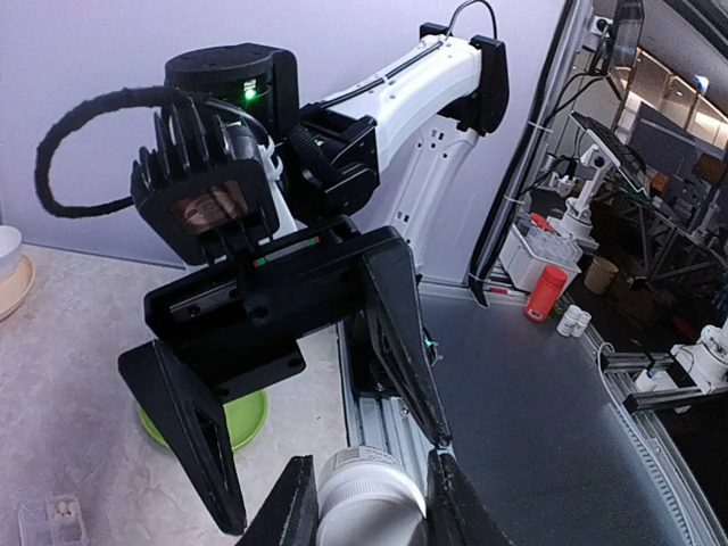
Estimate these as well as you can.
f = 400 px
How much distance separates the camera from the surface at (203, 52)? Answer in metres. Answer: I'd estimate 0.185 metres.
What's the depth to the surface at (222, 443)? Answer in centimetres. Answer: Maybe 14.5 centimetres.
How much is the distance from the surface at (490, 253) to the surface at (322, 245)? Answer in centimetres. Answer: Straight line: 64.8 centimetres.
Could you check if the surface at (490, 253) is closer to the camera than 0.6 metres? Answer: Nope.
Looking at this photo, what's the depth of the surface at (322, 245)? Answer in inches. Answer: Somewhere near 6.7 inches.
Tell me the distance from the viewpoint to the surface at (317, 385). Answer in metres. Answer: The depth is 0.506 metres.
